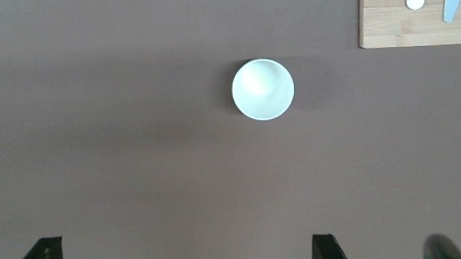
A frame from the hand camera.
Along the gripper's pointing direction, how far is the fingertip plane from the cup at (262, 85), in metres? 0.423 m
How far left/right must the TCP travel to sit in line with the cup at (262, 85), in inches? right: 3.1 in
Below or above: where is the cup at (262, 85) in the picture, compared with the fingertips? above
